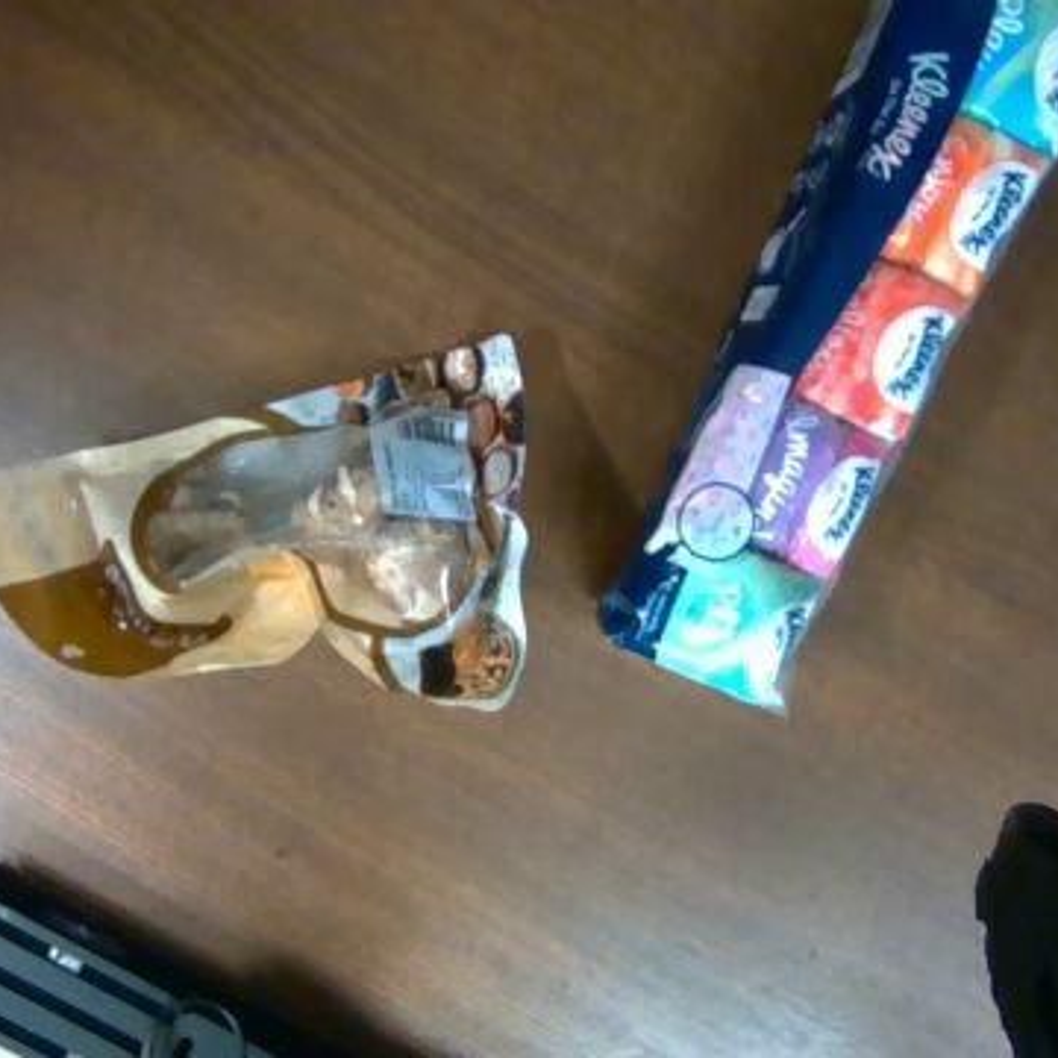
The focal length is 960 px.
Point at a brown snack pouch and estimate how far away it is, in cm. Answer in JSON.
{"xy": [310, 515], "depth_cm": 35.5}
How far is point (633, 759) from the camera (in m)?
0.406
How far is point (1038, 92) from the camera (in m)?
0.312
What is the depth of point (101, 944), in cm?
40.6
